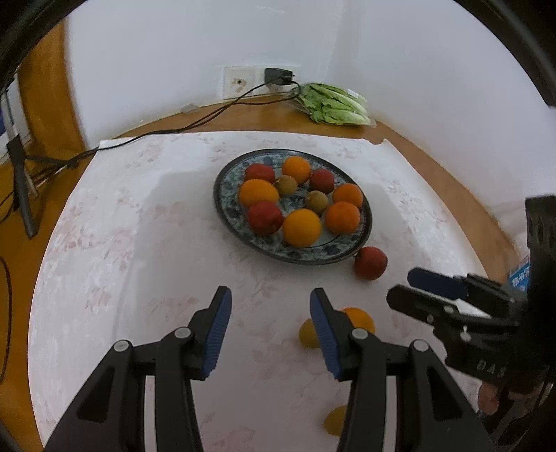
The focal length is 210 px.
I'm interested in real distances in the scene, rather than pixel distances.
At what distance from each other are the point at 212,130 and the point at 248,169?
0.190 metres

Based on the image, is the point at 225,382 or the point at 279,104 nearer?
the point at 225,382

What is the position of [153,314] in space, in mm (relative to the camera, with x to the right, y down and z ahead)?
(-92, 61, 144)

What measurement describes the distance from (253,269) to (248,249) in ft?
0.072

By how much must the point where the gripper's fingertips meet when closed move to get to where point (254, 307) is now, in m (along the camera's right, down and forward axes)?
(-0.011, 0.021, 0.032)

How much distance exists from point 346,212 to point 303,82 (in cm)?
59.0

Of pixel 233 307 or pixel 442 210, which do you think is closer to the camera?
pixel 233 307

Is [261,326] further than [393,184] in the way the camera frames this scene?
No

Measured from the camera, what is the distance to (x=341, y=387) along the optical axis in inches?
5.09

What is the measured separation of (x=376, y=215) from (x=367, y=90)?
55.4 cm

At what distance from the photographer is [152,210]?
8.09 inches

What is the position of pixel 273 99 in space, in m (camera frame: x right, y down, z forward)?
(0.012, -0.371, 0.487)

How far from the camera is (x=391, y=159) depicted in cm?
35.7

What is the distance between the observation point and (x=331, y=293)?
17.9cm

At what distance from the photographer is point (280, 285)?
17.7 centimetres

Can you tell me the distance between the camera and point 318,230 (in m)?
0.185

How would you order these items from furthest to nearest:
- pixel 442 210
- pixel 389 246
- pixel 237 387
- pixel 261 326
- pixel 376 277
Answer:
1. pixel 442 210
2. pixel 389 246
3. pixel 376 277
4. pixel 261 326
5. pixel 237 387

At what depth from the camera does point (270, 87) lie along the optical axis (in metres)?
0.485

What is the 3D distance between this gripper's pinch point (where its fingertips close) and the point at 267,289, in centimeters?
4.4

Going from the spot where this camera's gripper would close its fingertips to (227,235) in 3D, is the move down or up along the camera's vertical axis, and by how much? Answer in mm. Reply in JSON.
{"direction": "up", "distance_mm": 36}

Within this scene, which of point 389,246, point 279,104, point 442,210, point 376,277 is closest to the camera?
point 376,277

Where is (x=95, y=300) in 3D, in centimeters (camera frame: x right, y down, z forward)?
(-15.4, 5.6, 13.6)

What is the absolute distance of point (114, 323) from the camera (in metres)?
0.130

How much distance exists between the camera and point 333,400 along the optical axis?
0.402 feet

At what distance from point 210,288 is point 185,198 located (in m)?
0.112

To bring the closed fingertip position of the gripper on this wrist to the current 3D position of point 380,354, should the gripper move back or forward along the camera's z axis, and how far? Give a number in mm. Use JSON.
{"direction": "back", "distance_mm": 71}

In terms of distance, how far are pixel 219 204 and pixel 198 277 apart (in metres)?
0.072
